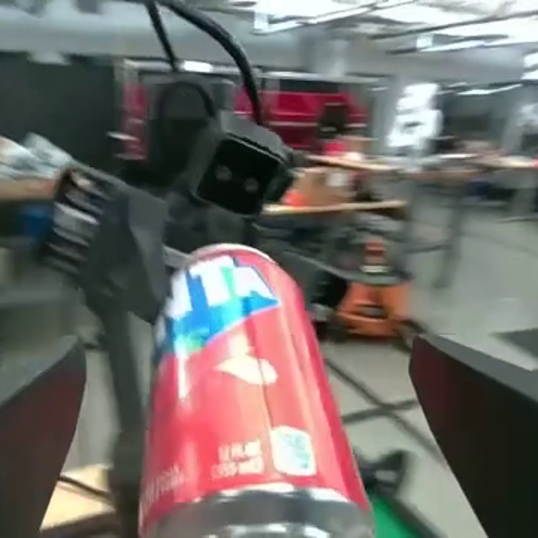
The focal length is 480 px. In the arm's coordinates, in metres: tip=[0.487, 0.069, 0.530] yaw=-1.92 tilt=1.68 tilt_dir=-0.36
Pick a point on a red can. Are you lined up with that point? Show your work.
Red can: at (248, 456)
Spot straight below the gripper: (250, 457)
Error right in the picture ≈ 0.000 m
Error up in the picture ≈ 0.001 m
Picture right, in the arm's axes = (cos(yaw), sin(yaw)) = (cos(-1.92), sin(-1.92)) = (-0.342, -0.940)
Picture up, in the arm's axes = (-sin(yaw), cos(yaw)) = (0.940, -0.342)
Move = error right × picture right + error up × picture up = 0.000 × (-0.342, -0.940) + 0.001 × (0.940, -0.342) = (0.001, 0.000) m
Target = tip + move = (0.487, 0.069) + (0.001, 0.000) = (0.488, 0.069) m
Length of the move = √(0.001² + 0.000²) = 0.001 m
Lined up (within 0.02 m)? 0.001 < 0.02, so yes
